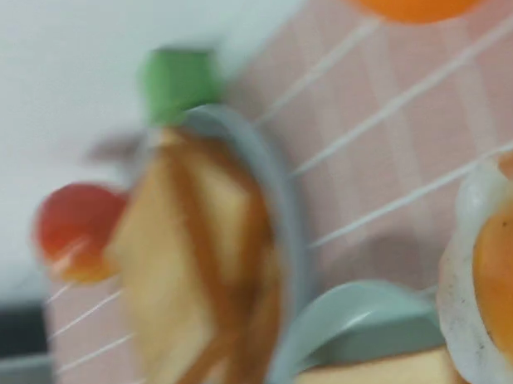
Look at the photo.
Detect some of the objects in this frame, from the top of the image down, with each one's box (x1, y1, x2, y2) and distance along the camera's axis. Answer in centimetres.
1. green block: [139, 49, 222, 125], 44.8 cm
2. orange fruit: [33, 183, 127, 283], 53.9 cm

